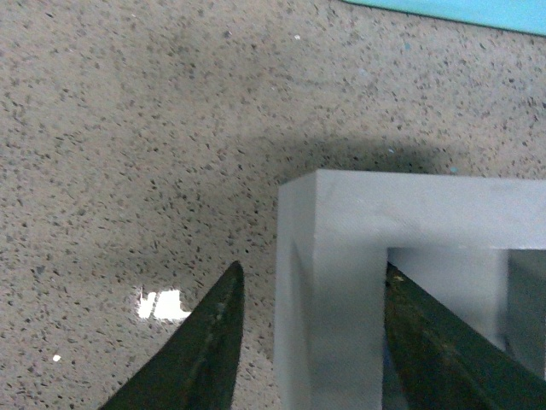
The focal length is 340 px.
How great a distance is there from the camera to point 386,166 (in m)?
0.173

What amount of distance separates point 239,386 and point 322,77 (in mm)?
156

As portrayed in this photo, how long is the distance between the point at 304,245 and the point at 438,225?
0.037 meters

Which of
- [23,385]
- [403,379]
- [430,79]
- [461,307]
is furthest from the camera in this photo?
[430,79]

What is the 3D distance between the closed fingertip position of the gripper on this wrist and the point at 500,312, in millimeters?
68

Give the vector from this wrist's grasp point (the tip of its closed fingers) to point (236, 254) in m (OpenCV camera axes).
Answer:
(-0.027, 0.003, 0.061)

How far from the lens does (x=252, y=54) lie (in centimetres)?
16.5

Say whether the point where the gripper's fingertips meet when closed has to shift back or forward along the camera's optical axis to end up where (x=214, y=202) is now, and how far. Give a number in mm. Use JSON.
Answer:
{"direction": "forward", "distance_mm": 59}

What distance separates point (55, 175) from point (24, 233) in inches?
1.14

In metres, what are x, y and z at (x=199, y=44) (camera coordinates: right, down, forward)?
(-0.035, -0.079, 0.162)

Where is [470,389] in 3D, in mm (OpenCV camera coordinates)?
(35, 32, 60)

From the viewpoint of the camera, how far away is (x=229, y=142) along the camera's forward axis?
6.40 inches

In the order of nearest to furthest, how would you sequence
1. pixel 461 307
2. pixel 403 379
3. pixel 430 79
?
pixel 403 379
pixel 461 307
pixel 430 79

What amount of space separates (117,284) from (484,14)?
8.68 inches

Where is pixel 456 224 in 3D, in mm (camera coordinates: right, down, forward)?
(50, 4, 92)

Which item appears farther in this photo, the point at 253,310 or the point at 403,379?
the point at 253,310

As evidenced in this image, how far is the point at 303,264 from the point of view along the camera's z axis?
0.100m

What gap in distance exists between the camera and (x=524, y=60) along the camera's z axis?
0.186 meters

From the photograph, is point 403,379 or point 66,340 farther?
point 66,340

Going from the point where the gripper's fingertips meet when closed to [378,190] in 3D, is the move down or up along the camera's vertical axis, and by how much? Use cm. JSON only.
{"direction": "up", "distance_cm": 2.3}

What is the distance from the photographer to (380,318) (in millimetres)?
88

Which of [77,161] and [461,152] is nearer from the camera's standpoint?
[77,161]

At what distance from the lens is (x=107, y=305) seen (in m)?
0.154

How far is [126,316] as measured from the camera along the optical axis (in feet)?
0.509

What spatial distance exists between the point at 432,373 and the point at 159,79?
156 mm

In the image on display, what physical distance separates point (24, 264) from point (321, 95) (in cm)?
15.8

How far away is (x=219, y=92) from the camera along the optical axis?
0.163 m
